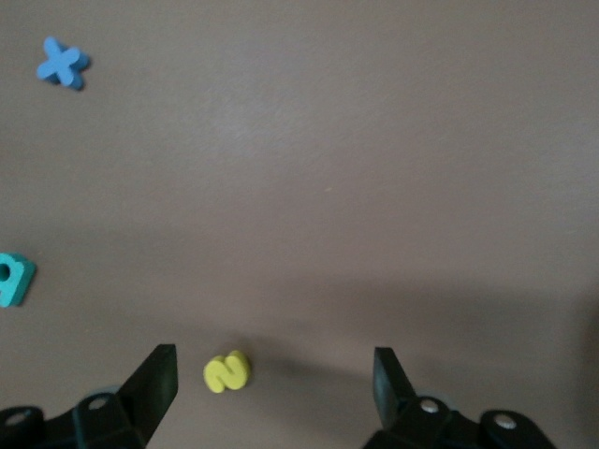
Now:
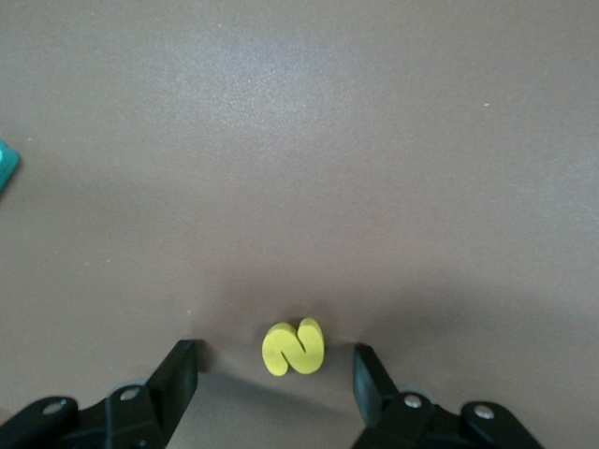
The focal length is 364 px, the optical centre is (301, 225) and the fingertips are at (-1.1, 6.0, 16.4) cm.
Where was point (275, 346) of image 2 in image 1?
[212, 373]
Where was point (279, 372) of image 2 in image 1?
[218, 390]
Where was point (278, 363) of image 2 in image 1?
[217, 384]
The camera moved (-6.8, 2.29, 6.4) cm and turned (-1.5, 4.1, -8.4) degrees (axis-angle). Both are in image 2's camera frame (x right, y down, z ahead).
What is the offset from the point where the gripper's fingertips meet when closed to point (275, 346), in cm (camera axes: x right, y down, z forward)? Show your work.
Same point in image 1: (212, 373)
Lens distortion: small
Corrected for the turn = (212, 373) rotated by (1.5, -4.1, 8.4) degrees = (165, 349)
Shift in x = 165 - 275 = -110 px
Pixels from centre = 165 - 301 = -136 px
Depth = (focal length * move right - pixels from centre * move ahead) / shift = (364 * (-6.8) - (-136) * 6.4) / (-110) = (-2475.2 - (-870.4)) / (-110) = -1604.8 / (-110) = 14.6 cm
Right of the camera = (x - centre x) * depth / focal length = (275 - 301) * 14.6 / 364 = -1.0 cm
Down from the camera = (y - centre y) * depth / focal length = (346 - 225) * 14.6 / 364 = 4.9 cm
From the fingertips = (right, down, depth) - fingertips = (-1.0, 4.9, 14.6) - (-1.1, 6.0, 16.4) = (0.1, -1.1, -1.8) cm
Would closing now pinch that exact spot? maybe
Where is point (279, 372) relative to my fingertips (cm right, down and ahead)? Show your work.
Same point in image 1: (218, 390)
Lens distortion: small
Corrected for the turn = (218, 390) rotated by (1.5, -4.1, 8.4) degrees = (168, 366)
Shift in x = 168 - 279 = -111 px
Pixels from centre = 168 - 301 = -133 px
Depth = (focal length * move right - pixels from centre * move ahead) / shift = (364 * (-6.8) - (-133) * 6.4) / (-111) = (-2475.2 - (-851.2)) / (-111) = -1624 / (-111) = 14.6 cm
Right of the camera = (x - centre x) * depth / focal length = (279 - 301) * 14.6 / 364 = -0.9 cm
Down from the camera = (y - centre y) * depth / focal length = (372 - 225) * 14.6 / 364 = 5.9 cm
From the fingertips = (right, down, depth) - fingertips = (-0.9, 5.9, 14.6) - (-1.1, 6.0, 16.4) = (0.2, -0.1, -1.8) cm
Would closing now pinch that exact spot? yes
